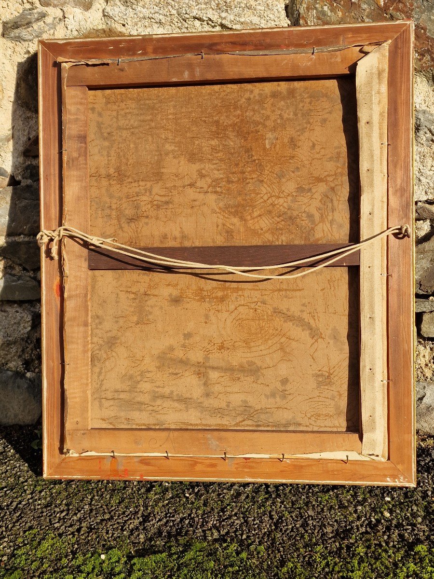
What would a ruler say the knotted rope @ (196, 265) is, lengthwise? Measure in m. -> I make the knotted rope @ (196, 265) about 0.658 m.
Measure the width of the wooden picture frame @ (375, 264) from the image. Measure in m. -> I'd estimate 0.661 m.
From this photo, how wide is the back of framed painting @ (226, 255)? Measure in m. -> roughly 0.666 m
